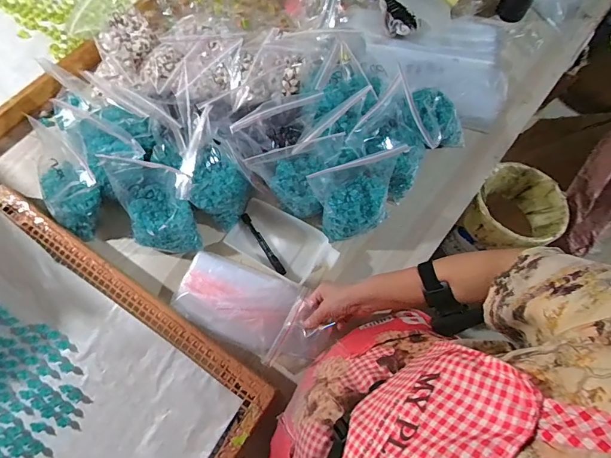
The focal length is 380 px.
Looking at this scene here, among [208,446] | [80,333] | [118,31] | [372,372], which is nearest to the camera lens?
[372,372]

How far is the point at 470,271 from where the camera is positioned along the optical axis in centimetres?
45.5

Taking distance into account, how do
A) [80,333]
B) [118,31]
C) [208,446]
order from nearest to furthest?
[208,446] → [80,333] → [118,31]

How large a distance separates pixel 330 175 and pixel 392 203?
0.149 m

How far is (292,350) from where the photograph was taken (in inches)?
24.25

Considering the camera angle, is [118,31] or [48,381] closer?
[48,381]

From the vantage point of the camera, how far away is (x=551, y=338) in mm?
308

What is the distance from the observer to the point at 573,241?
36.68 inches

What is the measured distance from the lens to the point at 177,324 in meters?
0.600

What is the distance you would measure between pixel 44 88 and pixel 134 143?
1.053ft

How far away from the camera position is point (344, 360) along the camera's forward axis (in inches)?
18.83

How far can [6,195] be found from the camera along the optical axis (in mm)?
666

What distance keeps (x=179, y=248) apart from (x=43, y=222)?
235 mm

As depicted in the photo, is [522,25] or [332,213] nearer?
[332,213]

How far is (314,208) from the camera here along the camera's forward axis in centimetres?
65.0

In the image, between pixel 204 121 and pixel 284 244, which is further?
pixel 284 244

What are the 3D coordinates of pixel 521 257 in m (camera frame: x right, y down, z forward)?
(0.236, 0.032, 0.413)

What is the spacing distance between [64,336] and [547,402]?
64.7 centimetres

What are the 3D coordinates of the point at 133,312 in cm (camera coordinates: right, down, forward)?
(-27.6, 13.4, 60.4)

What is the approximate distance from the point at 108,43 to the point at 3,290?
491 mm

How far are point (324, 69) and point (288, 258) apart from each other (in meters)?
0.332

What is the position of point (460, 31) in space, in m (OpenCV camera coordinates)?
(0.327, -0.417, 0.798)

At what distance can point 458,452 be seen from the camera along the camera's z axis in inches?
9.29
